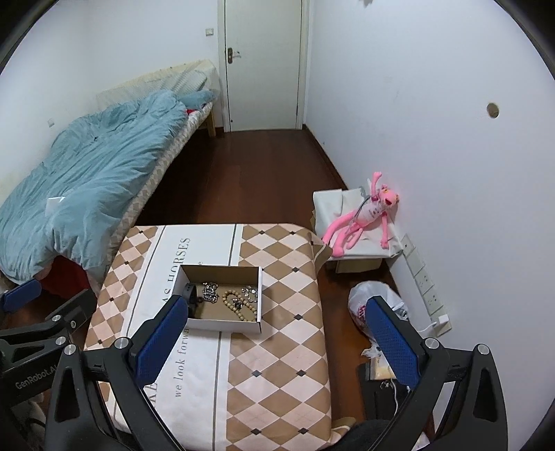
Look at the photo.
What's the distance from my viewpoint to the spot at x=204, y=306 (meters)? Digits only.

0.434

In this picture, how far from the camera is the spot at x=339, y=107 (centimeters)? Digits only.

129.1

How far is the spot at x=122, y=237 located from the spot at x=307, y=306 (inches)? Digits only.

25.7

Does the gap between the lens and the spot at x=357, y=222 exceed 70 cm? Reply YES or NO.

YES

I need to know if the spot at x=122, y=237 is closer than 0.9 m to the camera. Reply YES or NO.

YES

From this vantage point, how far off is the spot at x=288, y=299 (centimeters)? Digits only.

45.4

